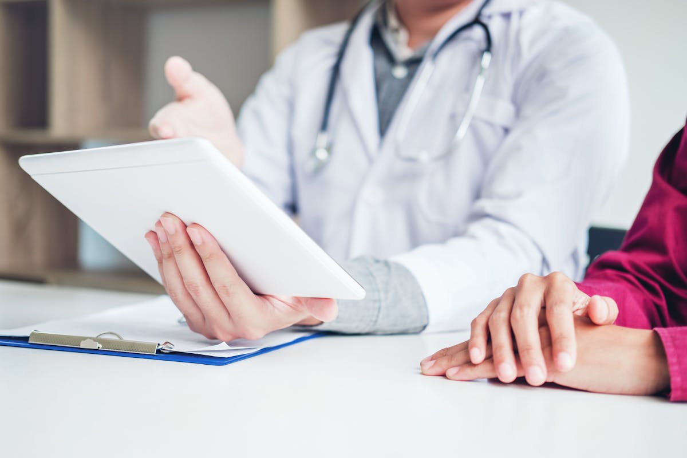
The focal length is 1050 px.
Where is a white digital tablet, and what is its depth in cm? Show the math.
Location: (192, 198)
Endpoints: (22, 157), (363, 289)
Span in the image = sqrt((363 - 22)^2 + (289 - 157)^2) = 366 px
True span ≈ 24.0 cm
Distance from the camera = focal length * true span / span in the image = 1050 * 24.0 / 366 = 68.9 cm
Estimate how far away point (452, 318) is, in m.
0.894
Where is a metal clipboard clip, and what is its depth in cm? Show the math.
Location: (99, 342)
Endpoints: (28, 336), (173, 348)
Span in the image = sqrt((173 - 28)^2 + (348 - 336)^2) = 145 px
True span ≈ 10.4 cm
Distance from the camera = focal length * true span / span in the image = 1050 * 10.4 / 145 = 75.3 cm
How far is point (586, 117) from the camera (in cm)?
103.0
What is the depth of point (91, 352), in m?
0.752
